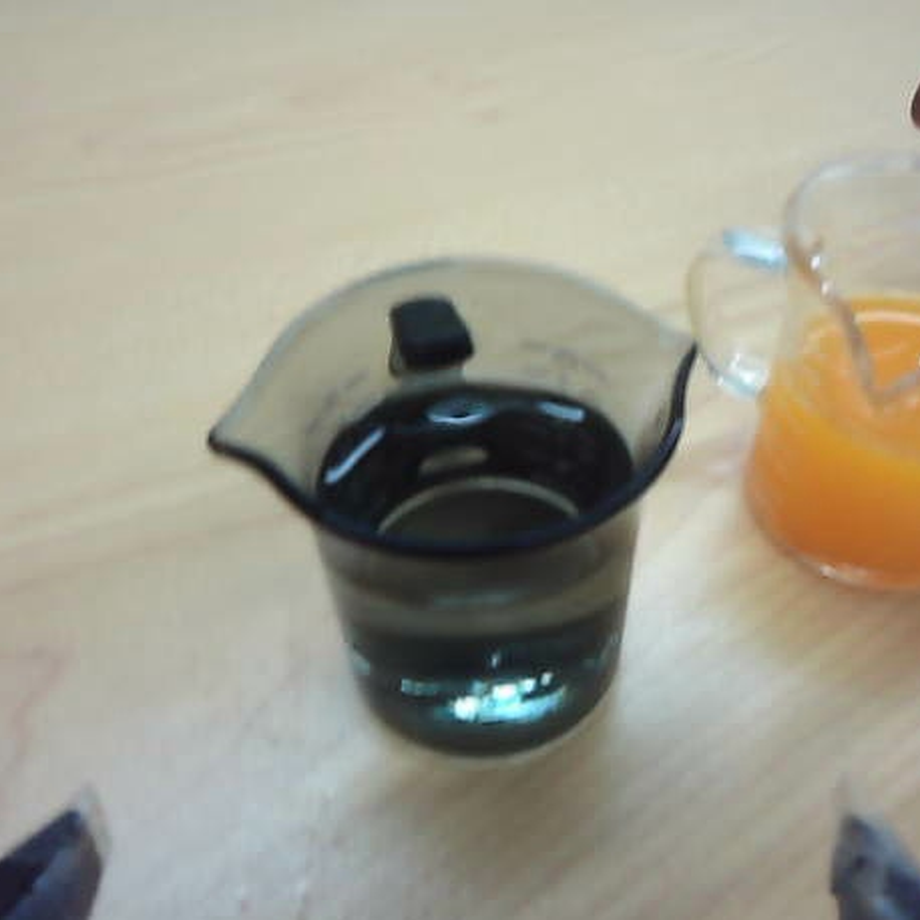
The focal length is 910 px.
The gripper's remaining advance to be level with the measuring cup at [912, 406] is 6.9 cm.
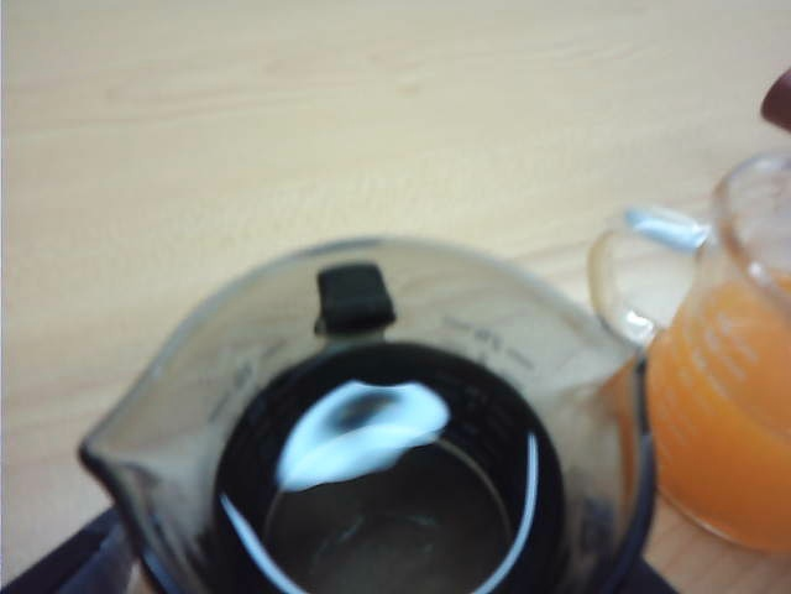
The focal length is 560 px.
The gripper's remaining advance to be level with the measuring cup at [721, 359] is 1.6 cm.
